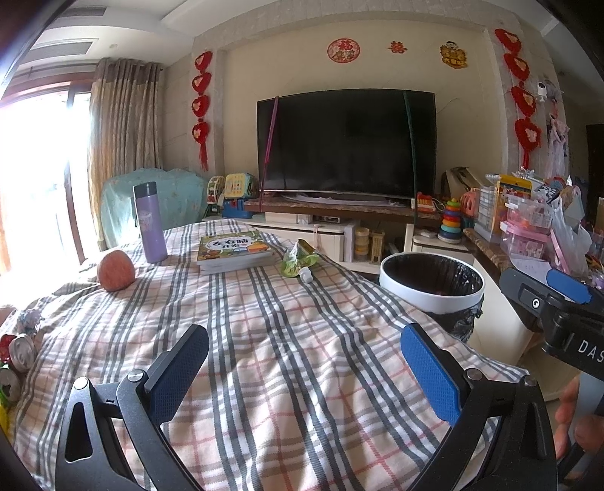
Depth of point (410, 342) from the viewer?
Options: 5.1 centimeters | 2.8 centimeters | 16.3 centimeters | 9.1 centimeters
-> 9.1 centimeters
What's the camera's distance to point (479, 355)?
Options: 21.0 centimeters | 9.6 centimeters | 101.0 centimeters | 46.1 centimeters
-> 21.0 centimeters
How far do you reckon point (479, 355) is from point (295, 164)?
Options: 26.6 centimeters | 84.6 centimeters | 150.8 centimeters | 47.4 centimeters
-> 150.8 centimeters
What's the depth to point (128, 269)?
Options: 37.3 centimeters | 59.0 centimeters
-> 37.3 centimeters
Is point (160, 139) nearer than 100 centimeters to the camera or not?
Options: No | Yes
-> No
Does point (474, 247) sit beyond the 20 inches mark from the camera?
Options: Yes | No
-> Yes
